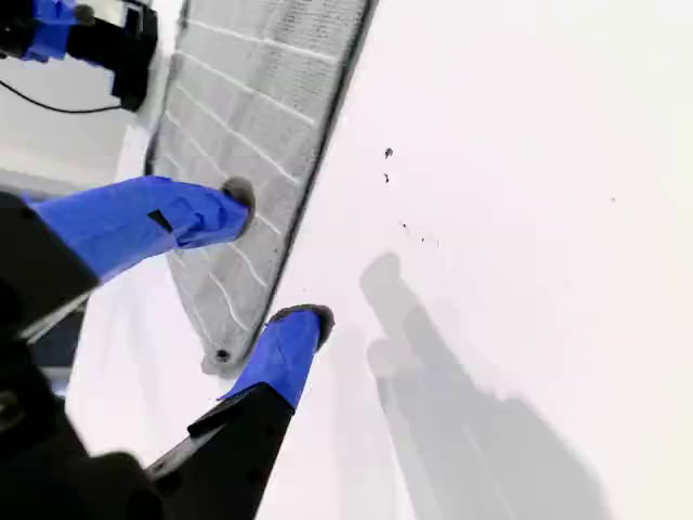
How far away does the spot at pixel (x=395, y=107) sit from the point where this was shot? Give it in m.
0.167m

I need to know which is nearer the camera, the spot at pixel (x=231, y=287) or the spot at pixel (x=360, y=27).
The spot at pixel (x=360, y=27)

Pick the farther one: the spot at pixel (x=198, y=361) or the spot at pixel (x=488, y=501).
The spot at pixel (x=198, y=361)

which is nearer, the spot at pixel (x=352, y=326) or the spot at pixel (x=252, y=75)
The spot at pixel (x=352, y=326)

